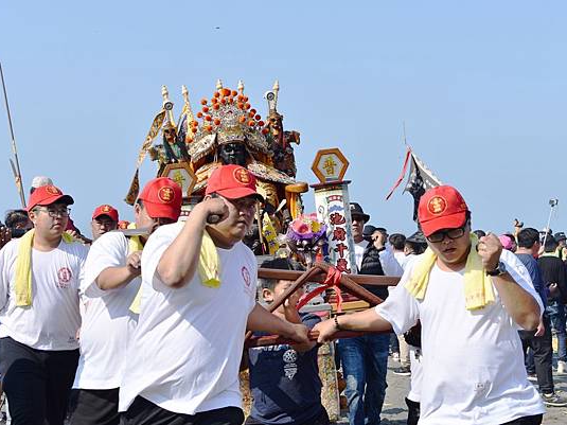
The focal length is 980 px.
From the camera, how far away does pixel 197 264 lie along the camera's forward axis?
4.53 m

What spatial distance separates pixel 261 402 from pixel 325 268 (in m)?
1.12

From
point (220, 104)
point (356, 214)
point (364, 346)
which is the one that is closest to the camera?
point (364, 346)

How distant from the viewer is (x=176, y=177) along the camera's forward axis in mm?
14060

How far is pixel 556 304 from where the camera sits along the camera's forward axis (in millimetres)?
15310

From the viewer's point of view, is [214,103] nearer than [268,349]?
No

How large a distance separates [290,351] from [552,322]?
1090 centimetres

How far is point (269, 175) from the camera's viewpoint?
17.6m

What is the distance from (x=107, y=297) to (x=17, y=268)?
125 cm

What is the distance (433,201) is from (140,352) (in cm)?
156

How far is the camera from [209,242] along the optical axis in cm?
465

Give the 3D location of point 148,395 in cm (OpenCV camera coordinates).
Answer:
(-63, 86, 460)

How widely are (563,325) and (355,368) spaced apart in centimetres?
750

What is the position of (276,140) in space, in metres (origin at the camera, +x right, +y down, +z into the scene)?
(-0.14, -1.37, 18.64)

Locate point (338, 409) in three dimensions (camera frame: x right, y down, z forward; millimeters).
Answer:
(567, 2027, 10113)

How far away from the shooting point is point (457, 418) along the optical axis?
472 cm

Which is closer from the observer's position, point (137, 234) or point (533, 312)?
point (533, 312)

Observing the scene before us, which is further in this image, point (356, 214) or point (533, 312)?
point (356, 214)

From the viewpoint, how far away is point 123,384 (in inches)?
188

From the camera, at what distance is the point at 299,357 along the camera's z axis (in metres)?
6.41

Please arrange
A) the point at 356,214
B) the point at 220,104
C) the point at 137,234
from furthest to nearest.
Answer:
1. the point at 220,104
2. the point at 356,214
3. the point at 137,234

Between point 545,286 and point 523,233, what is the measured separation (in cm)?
159

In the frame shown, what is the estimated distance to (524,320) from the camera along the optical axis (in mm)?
4597
